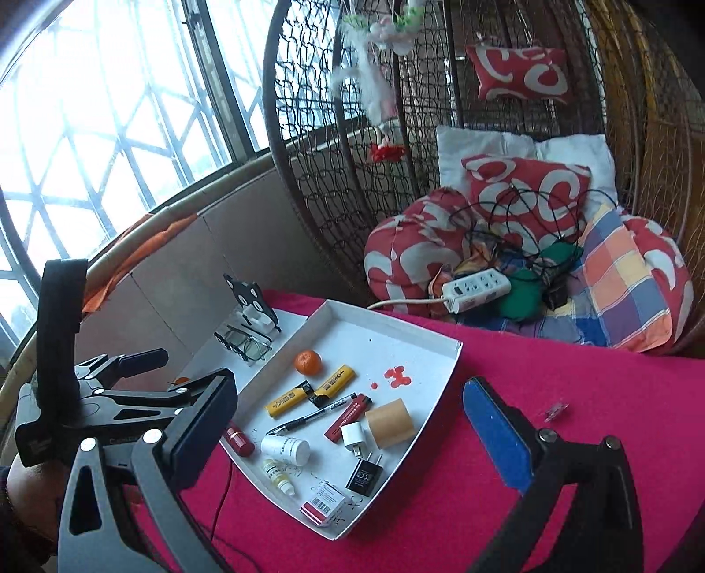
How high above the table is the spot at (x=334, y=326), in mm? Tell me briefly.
Its height is 0 millimeters.
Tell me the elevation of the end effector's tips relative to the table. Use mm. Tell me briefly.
The drop is 241 millimeters.
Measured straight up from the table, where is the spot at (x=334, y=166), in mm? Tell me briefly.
It's 213 millimeters up.
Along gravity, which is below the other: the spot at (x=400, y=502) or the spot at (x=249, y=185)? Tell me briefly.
The spot at (x=400, y=502) is lower.
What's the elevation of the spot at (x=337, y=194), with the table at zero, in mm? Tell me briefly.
Its height is 158 millimeters.
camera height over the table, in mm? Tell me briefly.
The camera is at 350 millimeters.
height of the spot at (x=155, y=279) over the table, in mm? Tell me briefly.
It's 196 millimeters up.
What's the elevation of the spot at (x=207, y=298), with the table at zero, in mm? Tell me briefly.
Its height is 81 millimeters.
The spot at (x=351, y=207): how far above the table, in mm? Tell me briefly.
Its height is 114 millimeters.
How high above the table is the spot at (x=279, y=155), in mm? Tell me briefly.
It's 293 millimeters up.
